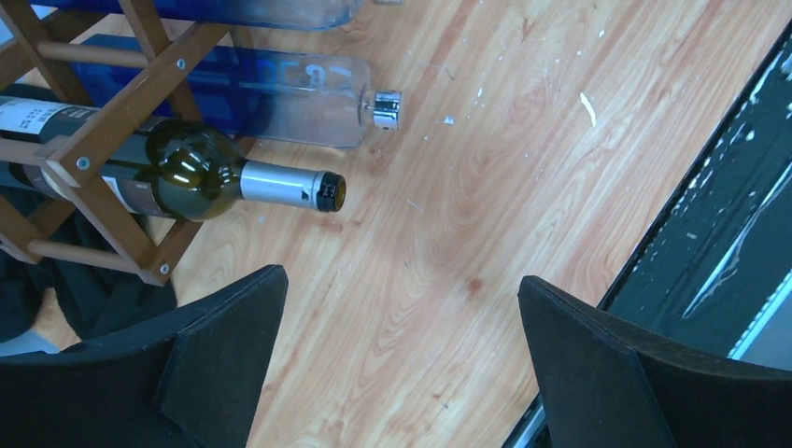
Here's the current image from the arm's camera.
the wine rack seen at <39, 49> depth along approach from the gripper tips: 21.0 cm
fingertip distance (the wine bottle seen at <176, 173>): 20.1 cm
sideways alignment to the wine rack seen at <39, 49>: 27.7 cm left
the black cloth seen at <108, 301> depth estimate: 43.6 cm
